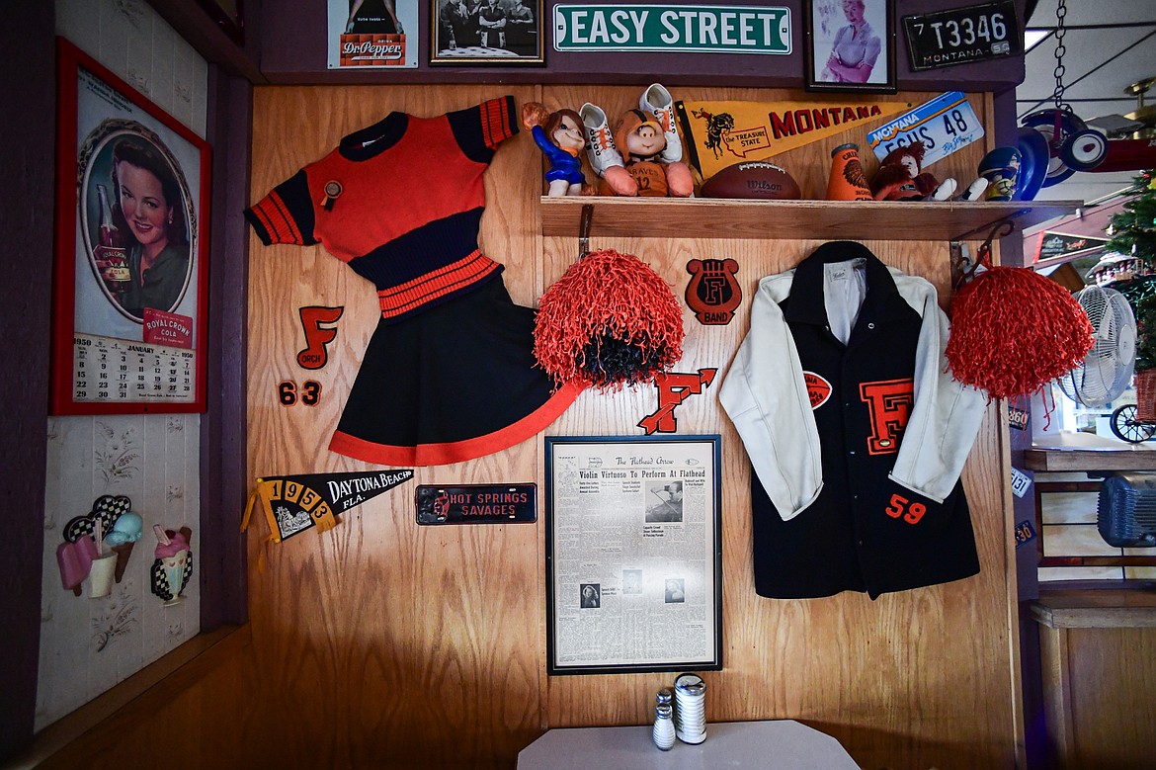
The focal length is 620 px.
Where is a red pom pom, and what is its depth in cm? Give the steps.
Location: (609, 322)
Opposite edges: (535, 336), (681, 310)
Size in the image = √((681 - 535)² + (336 - 310)²) = 148 px
True size ≈ 36.3 cm
Depth = focal length · true size / size in the image = 620 · 36.3 / 148 = 152.1 cm
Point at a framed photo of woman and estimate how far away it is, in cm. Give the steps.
Location: (127, 250)
Opposite edges: (107, 69), (137, 409)
Size in the image = √((137 - 107)² + (409 - 69)²) = 341 px
True size ≈ 73.6 cm
Depth = focal length · true size / size in the image = 620 · 73.6 / 341 = 133.8 cm
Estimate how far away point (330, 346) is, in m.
1.713
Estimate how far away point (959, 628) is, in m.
1.776
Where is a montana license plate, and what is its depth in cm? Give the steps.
Location: (931, 128)
Opposite edges: (868, 143), (978, 118)
Size in the image = √((978 - 868)² + (143 - 118)²) = 113 px
True size ≈ 33.0 cm
Depth = focal length · true size / size in the image = 620 · 33.0 / 113 = 181.1 cm
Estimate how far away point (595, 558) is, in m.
1.707
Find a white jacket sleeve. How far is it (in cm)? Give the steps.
Location: (775, 404)
Opposite edges: (759, 285), (790, 518)
Size in the image = √((790 - 759)² + (518 - 285)²) = 235 px
True size ≈ 63.4 cm
Depth = focal length · true size / size in the image = 620 · 63.4 / 235 = 167.3 cm
